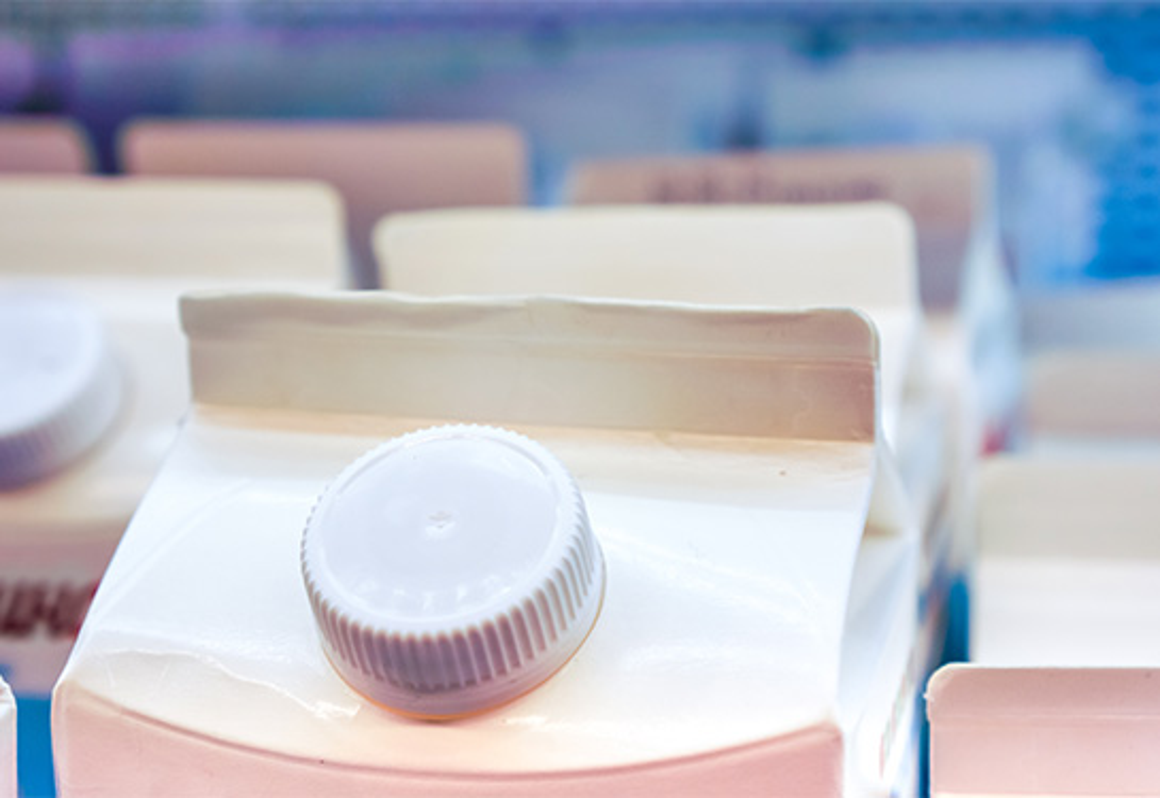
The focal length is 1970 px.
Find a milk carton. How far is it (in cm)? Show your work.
Pixel: (714, 277)
Endpoints: (386, 222), (926, 354)
Span in pixels = √((926 − 386)² + (354 − 222)²) = 556 px
Physical span ≈ 7.2 cm
Depth = focal length × physical span ÷ span in pixels = 1970 × 7.2 ÷ 556 = 25.5 cm
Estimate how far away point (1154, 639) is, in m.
0.210
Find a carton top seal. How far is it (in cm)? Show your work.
Pixel: (539, 364)
Endpoints: (194, 345), (871, 377)
Span in pixels = √((871 − 194)² + (377 − 345)²) = 678 px
Physical span ≈ 7.1 cm
Depth = focal length × physical span ÷ span in pixels = 1970 × 7.1 ÷ 678 = 20.6 cm
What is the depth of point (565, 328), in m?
0.205
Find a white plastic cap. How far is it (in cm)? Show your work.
Pixel: (452, 571)
Endpoints: (320, 630), (584, 509)
Span in pixels = √((584 − 320)² + (630 − 509)²) = 290 px
Physical span ≈ 2.7 cm
Depth = focal length × physical span ÷ span in pixels = 1970 × 2.7 ÷ 290 = 18.3 cm
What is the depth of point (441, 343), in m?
0.208
